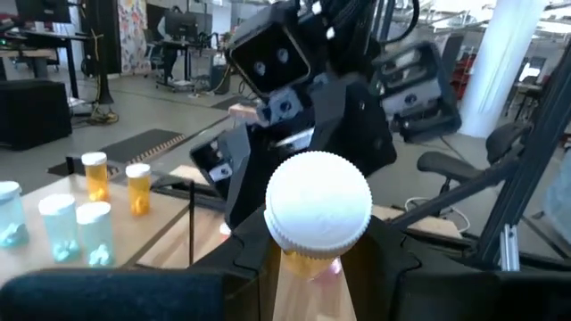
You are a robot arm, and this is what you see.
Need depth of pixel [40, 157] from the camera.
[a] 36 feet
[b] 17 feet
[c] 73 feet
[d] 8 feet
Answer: d
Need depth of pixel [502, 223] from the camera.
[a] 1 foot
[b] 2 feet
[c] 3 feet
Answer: b
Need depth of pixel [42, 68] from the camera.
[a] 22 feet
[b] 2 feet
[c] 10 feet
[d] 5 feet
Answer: c
